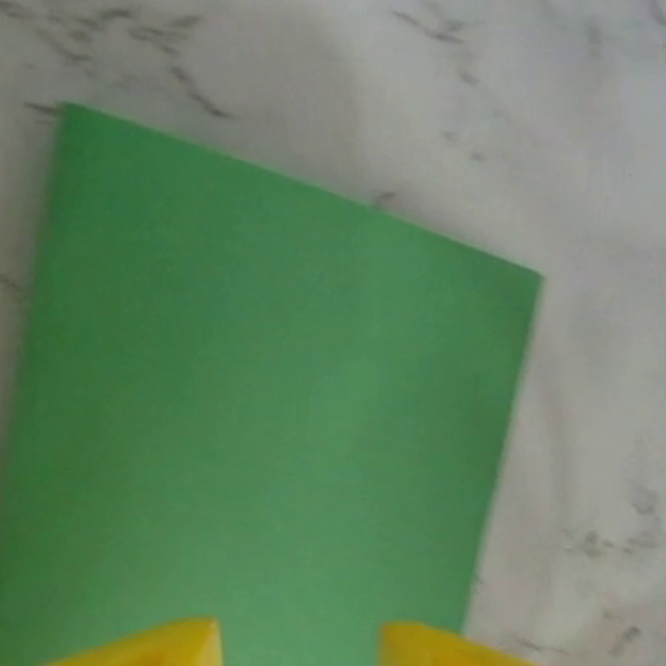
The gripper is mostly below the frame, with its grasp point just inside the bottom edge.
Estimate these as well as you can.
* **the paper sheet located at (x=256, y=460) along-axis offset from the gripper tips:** 1.0 inches.
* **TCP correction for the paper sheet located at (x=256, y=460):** 0.3 inches to the left and 0.5 inches up.
